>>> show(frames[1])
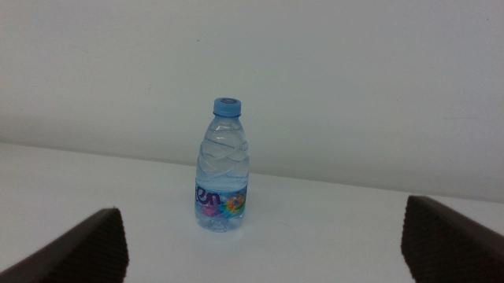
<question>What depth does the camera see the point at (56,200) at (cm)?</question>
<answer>47.9 centimetres</answer>
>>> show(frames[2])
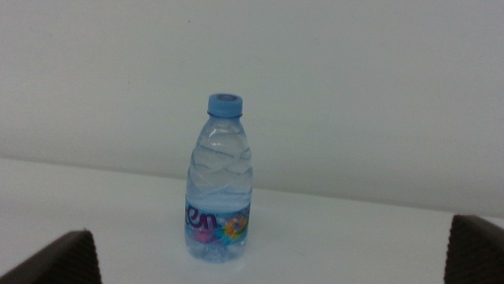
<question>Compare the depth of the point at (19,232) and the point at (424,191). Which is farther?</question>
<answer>The point at (424,191)</answer>
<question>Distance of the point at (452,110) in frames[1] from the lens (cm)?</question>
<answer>60.3 centimetres</answer>
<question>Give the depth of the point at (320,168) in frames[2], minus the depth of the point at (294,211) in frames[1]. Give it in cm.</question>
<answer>14.2 centimetres</answer>
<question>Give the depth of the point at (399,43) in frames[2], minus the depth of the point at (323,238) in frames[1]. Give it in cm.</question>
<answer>12.6 centimetres</answer>
